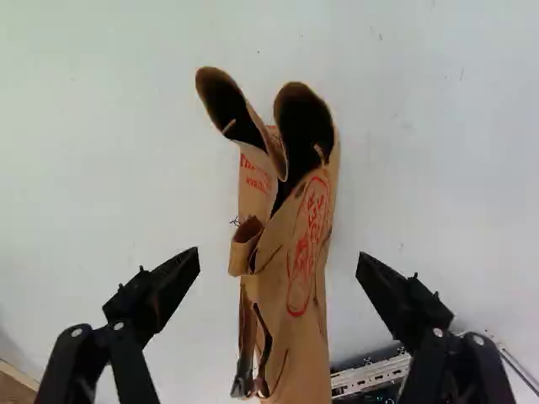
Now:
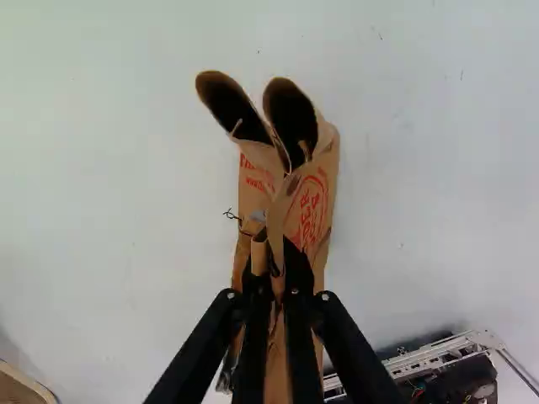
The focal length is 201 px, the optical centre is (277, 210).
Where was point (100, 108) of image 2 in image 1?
[101, 107]
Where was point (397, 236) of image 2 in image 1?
[397, 236]
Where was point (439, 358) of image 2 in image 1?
hidden
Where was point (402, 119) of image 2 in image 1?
[403, 119]
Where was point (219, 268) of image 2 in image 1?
[219, 268]
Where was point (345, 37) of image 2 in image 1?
[346, 37]
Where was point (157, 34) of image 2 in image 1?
[158, 33]
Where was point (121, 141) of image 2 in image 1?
[122, 141]
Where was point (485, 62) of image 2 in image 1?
[485, 62]
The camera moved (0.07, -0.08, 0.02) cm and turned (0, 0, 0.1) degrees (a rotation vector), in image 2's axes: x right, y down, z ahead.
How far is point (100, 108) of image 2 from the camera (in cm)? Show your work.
In image 1: (101, 107)
Lens distortion: small
With the camera's turn undone = (101, 107) rotated by (0, 0, -0.1) degrees = (101, 107)
Parallax in x = 101 - 100 = 1 px, too small to triangulate
Depth by eye ~ 38.1 cm
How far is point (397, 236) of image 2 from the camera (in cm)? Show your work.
In image 1: (397, 236)
Lens distortion: small
With the camera's turn undone = (397, 236) rotated by (0, 0, -0.1) degrees = (397, 236)
Parallax in x = 397 - 397 = 0 px, too small to triangulate
Depth by eye ~ 47.4 cm
